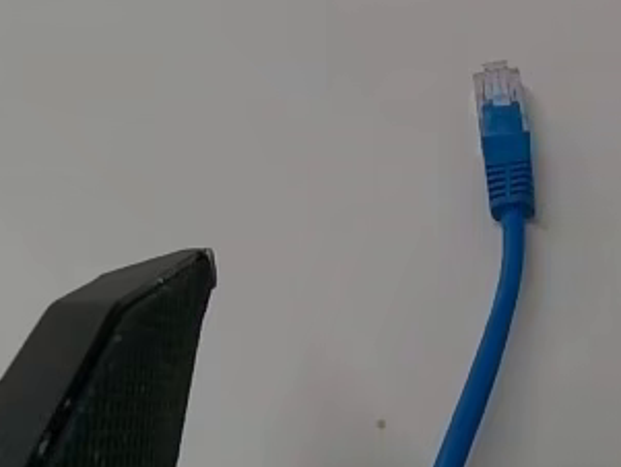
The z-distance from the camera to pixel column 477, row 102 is 18.7 cm.
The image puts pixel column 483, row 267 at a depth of 16.8 cm.
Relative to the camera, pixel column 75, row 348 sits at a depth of 7.3 cm.
